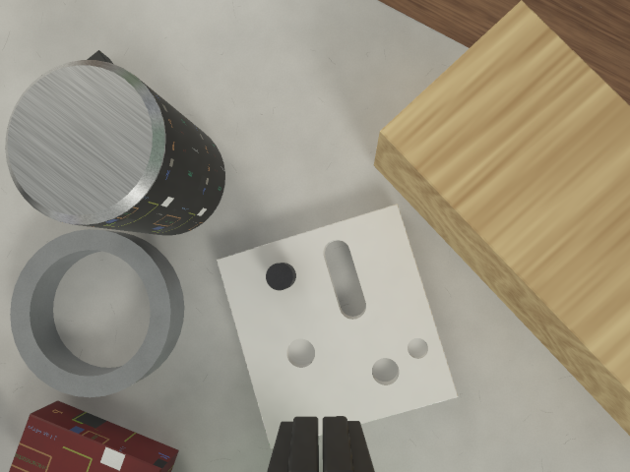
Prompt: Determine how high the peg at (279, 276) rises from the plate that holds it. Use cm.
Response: 1.5

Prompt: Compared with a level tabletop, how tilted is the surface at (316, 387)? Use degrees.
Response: 0

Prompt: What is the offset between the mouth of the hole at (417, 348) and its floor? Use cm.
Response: 0.5

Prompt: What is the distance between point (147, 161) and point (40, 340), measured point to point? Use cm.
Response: 16.7

